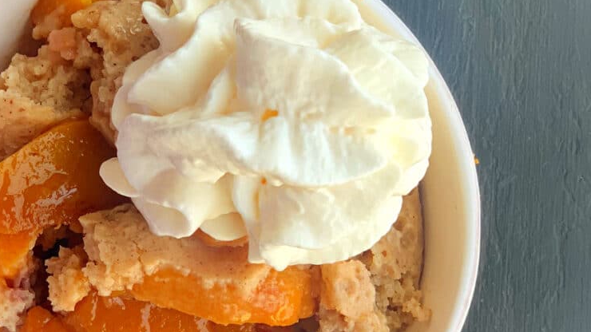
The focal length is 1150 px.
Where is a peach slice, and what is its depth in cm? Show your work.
Position in the image: (231, 295)
Opposite edges: (129, 290), (313, 301)
Size in pixels = sqrt((313 - 129)^2 + (301 - 290)^2) = 184 px
True size ≈ 3.5 cm
Distance from the camera = focal length * true size / size in pixels = 1150 * 3.5 / 184 = 21.9 cm
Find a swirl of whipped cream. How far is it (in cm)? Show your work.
Position in the image: (270, 119)
Opposite edges: (120, 89), (429, 151)
Size in pixels = sqrt((429 - 120)^2 + (151 - 89)^2) = 315 px
True size ≈ 5.6 cm
Distance from the camera = focal length * true size / size in pixels = 1150 * 5.6 / 315 = 20.4 cm
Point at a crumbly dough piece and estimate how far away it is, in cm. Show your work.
Position in the image: (140, 259)
Opposite edges: (51, 261), (269, 268)
Size in pixels = sqrt((269 - 51)^2 + (268 - 261)^2) = 218 px
True size ≈ 4.2 cm
Distance from the camera = focal length * true size / size in pixels = 1150 * 4.2 / 218 = 22.2 cm
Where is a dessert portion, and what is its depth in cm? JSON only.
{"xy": [185, 201], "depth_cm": 20.7}
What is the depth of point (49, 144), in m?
0.222
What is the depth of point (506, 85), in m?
0.267
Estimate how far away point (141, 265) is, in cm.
21.8
